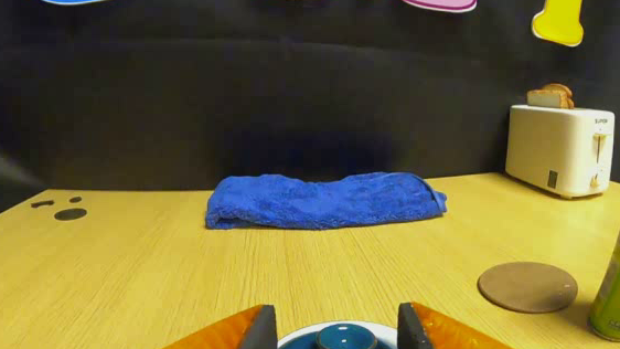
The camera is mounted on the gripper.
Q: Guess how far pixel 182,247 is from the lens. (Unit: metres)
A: 0.402 metres
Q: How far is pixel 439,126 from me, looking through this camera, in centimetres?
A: 64.9 centimetres
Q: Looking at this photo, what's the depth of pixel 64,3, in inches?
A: 16.8 inches
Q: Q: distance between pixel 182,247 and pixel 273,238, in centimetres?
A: 11.2 centimetres
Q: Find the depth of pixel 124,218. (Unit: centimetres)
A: 49.7 centimetres
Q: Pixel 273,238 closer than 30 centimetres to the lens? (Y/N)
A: N
